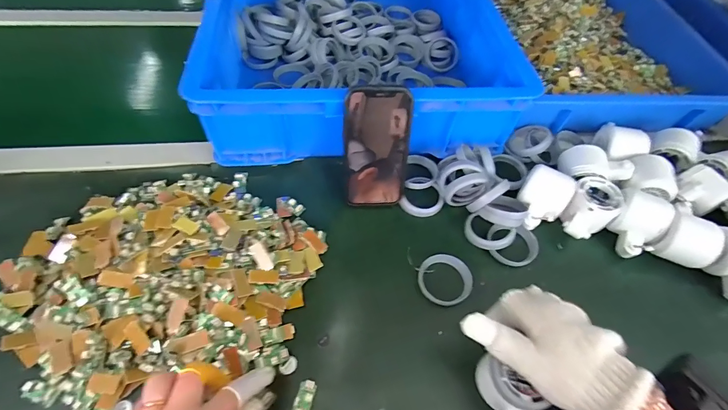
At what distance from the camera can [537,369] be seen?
0.977ft

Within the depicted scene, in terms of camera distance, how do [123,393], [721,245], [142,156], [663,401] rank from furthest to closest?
[142,156] > [721,245] > [123,393] > [663,401]

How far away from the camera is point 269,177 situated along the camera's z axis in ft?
1.62

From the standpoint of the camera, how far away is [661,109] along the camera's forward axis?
0.54 meters

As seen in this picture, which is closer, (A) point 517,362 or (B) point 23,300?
(A) point 517,362

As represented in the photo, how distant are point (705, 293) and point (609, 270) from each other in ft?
0.35

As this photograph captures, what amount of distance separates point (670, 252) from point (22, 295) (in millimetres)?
728

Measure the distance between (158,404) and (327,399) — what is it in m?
0.15

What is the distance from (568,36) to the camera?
2.222 feet

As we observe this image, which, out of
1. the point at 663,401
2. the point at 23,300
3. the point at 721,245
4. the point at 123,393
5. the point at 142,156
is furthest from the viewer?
the point at 142,156

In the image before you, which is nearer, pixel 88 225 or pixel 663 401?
pixel 663 401

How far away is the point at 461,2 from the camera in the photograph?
2.084ft

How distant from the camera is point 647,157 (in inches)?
19.18

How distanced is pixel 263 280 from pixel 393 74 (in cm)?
39.9

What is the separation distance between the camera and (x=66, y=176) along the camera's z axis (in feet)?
1.58

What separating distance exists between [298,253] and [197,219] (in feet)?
0.40

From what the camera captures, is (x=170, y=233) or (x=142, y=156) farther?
(x=142, y=156)

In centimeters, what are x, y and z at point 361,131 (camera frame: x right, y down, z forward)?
(-0.3, -8.5, 42.0)

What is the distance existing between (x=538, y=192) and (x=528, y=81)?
0.453ft

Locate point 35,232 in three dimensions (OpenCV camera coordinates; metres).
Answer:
(-0.388, 0.032, 0.430)

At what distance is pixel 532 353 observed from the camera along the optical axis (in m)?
0.30

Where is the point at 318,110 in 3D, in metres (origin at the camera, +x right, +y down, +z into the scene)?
(-0.052, -0.108, 0.416)

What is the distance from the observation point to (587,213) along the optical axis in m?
0.44
